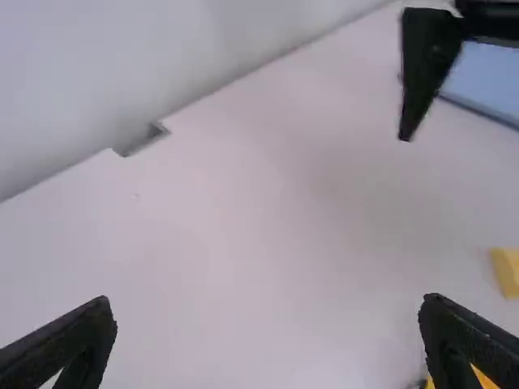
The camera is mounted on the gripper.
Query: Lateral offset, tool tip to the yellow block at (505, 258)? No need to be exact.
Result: 207mm right
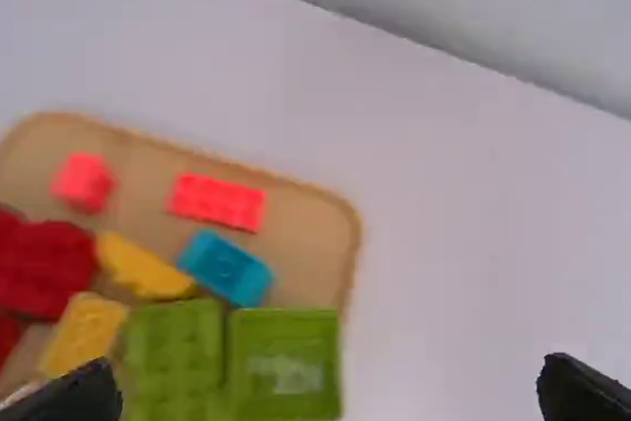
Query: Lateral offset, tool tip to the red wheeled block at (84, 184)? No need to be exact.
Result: 171mm left
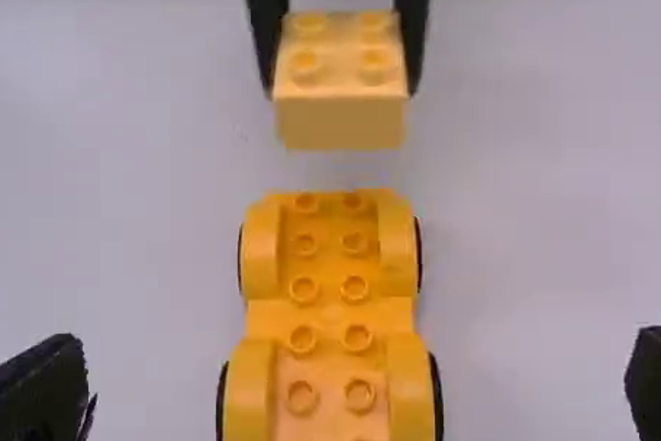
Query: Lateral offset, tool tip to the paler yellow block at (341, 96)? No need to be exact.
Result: 5mm left
